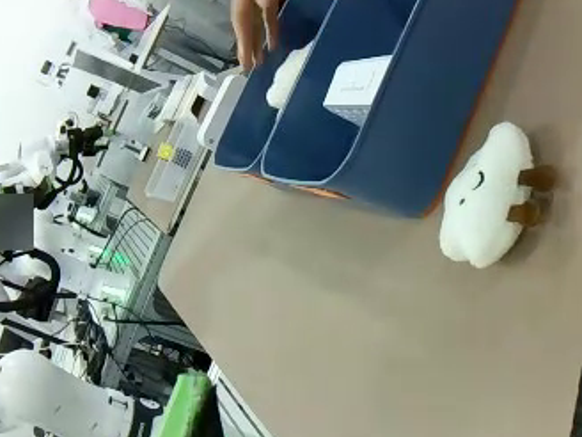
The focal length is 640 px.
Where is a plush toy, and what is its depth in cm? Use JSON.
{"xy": [490, 205], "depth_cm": 41.6}
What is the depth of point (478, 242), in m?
0.418
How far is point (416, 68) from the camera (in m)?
0.503
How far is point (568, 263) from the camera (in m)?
0.397
